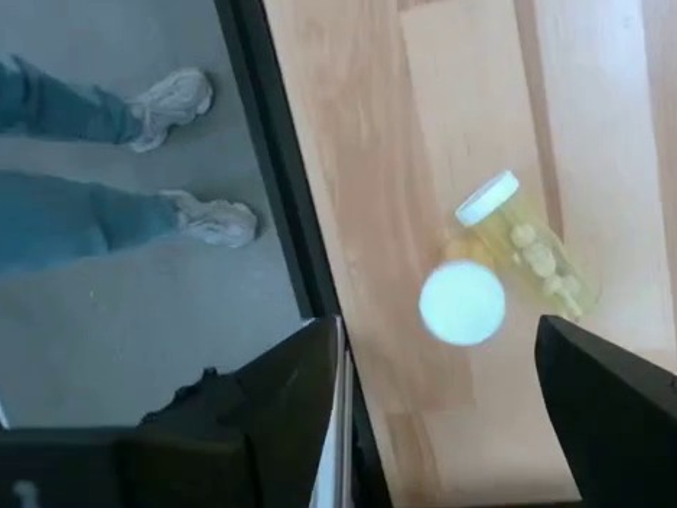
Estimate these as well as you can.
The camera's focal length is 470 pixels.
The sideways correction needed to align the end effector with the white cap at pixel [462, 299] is 11 millimeters right.
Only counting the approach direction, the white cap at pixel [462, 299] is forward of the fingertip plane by 35 millimeters.
